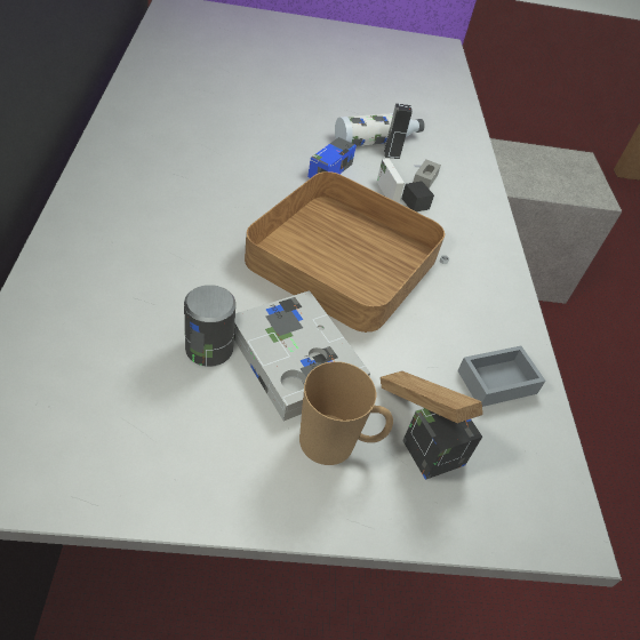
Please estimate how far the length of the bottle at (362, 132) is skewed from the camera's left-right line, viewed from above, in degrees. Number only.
21
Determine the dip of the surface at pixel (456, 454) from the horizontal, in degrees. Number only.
90
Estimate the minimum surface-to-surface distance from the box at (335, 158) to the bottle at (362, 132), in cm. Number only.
2.5
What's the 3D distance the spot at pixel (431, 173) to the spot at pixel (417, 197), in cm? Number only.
14.5
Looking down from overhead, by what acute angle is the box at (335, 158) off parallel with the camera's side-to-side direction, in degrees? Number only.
57
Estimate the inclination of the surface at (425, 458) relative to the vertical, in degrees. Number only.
0
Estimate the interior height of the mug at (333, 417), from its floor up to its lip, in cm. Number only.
11.5
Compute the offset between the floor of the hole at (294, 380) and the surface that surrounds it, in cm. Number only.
1.8
